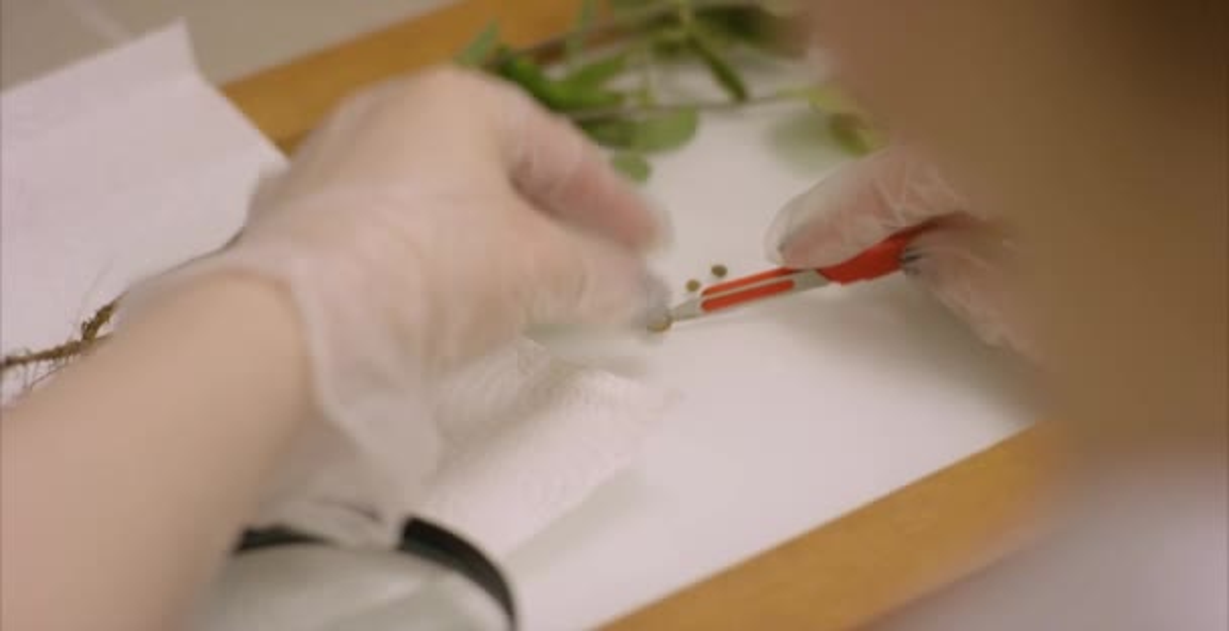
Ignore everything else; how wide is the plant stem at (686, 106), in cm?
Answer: 0.3
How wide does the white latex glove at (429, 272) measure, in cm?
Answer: 11.3
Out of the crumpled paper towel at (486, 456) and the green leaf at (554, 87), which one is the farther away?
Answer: green leaf
